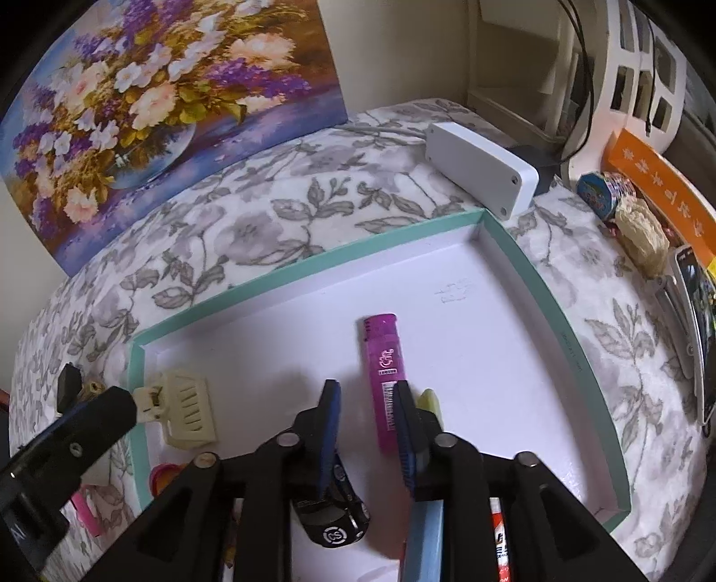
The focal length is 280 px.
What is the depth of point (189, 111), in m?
0.22
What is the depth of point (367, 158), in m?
0.26
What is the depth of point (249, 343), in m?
0.17
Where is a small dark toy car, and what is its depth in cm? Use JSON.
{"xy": [333, 514], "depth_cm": 10.4}
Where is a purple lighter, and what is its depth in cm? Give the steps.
Pixel: (384, 376)
Edge pixels: (378, 314), (396, 446)
Size in the image = sqrt((396 - 378)^2 + (446 - 314)^2) = 133 px
Physical size ≈ 7.4 cm
Depth = focal length * physical size / size in the image = 280 * 7.4 / 133 = 15.6 cm
